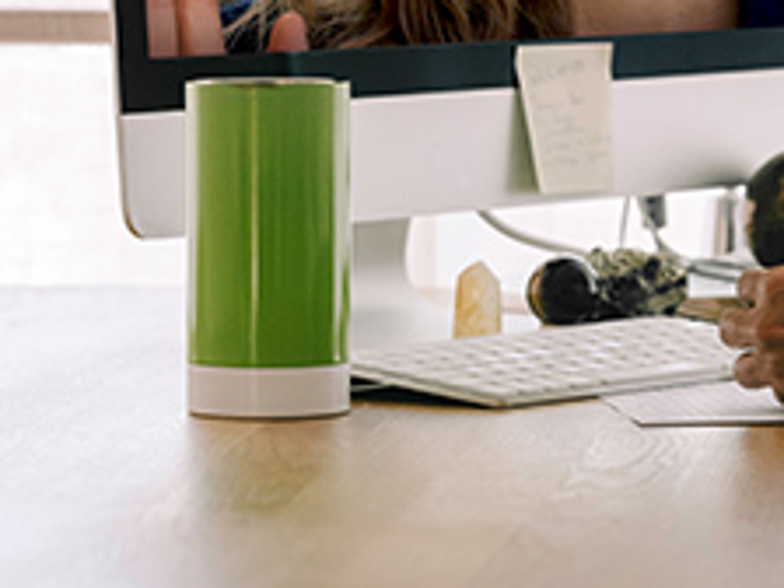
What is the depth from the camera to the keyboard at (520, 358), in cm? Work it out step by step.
Edge pixels: (351, 389), (721, 344)
Real span parallel to the image plane ≈ 17.3 cm
Apparent span = √((721 - 351)² + (389 - 344)²) = 373 px
Focal length ≈ 5720 px
Depth = focal length × real span / apparent span = 5720 × 17.3 / 373 = 265.3 cm
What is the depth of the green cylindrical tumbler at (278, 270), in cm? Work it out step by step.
Edge pixels: (269, 78), (271, 419)
Real span parallel to the image plane ≈ 15.3 cm
Apparent span = √((271 - 269)² + (419 - 78)²) = 341 px
Depth = focal length × real span / apparent span = 5720 × 15.3 / 341 = 256.6 cm
